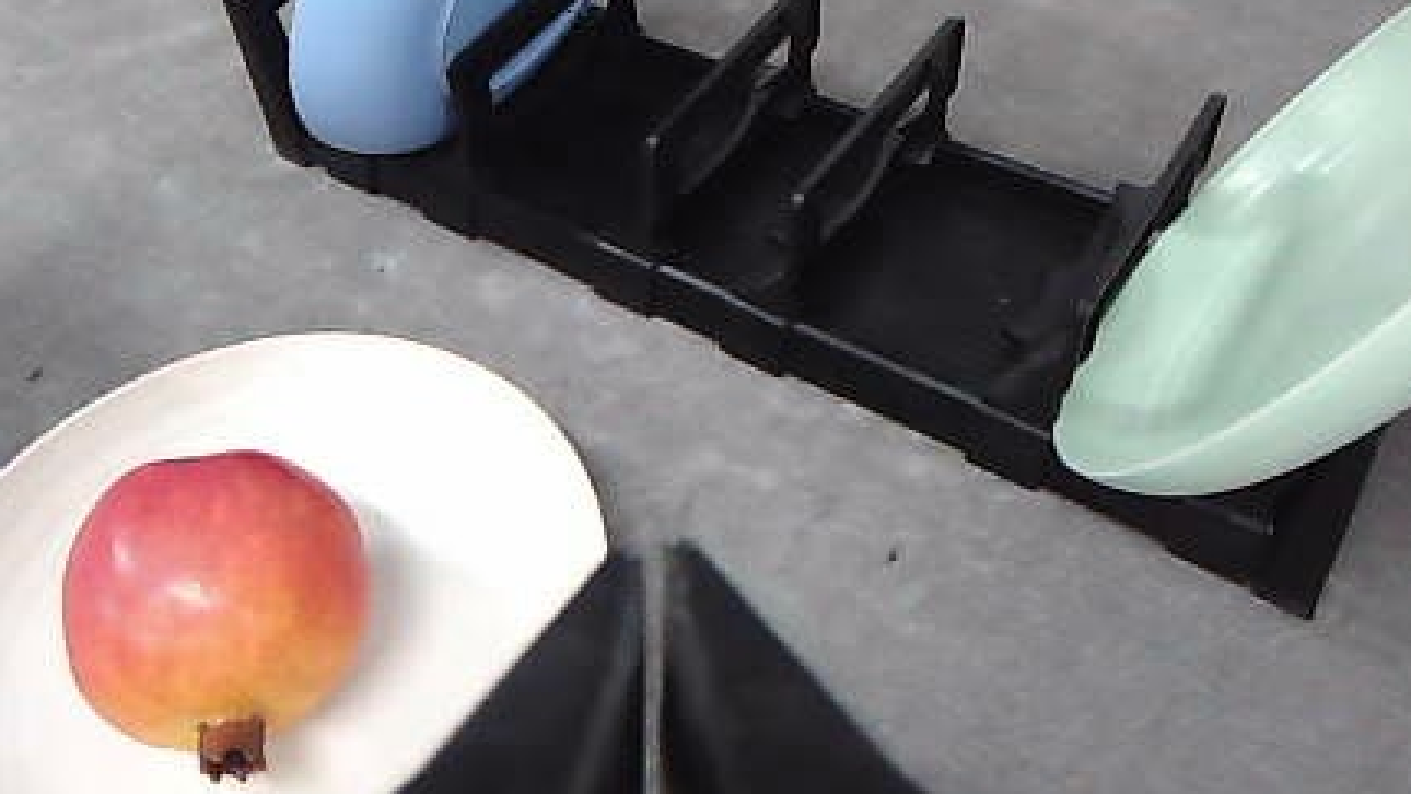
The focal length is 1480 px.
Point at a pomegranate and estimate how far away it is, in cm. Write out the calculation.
Position in the image: (214, 572)
Opposite edges: (79, 531), (347, 670)
Apparent size = √((347 - 79)² + (670 - 531)²) = 302 px
True size ≈ 7.9 cm
Depth = focal length × true size / apparent size = 1480 × 7.9 / 302 = 38.7 cm
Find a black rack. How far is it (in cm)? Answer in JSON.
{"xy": [907, 270], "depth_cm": 50.6}
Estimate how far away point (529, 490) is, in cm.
44.9
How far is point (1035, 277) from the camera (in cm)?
49.9
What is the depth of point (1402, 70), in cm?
44.6
